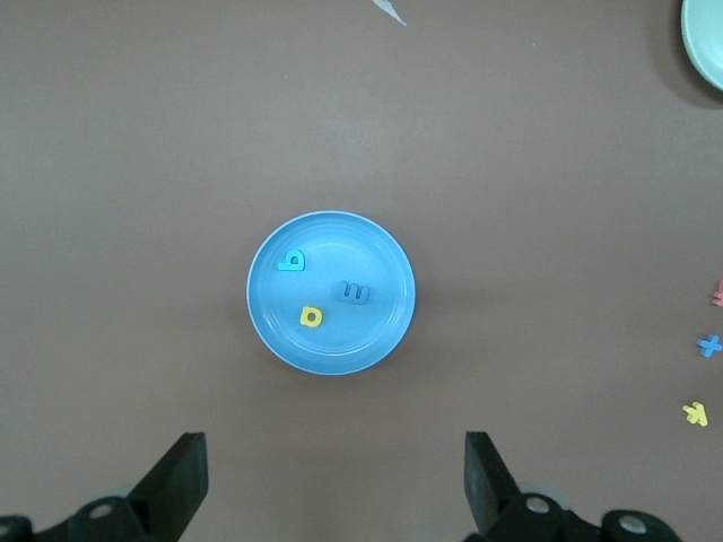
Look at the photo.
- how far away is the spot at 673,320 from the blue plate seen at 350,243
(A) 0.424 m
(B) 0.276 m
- (A) 0.424 m
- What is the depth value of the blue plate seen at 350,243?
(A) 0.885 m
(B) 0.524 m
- (B) 0.524 m
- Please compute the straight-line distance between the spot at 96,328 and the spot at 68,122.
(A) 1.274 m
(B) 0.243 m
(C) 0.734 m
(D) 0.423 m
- (B) 0.243 m
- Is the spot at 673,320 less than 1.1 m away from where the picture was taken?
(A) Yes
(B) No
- (A) Yes
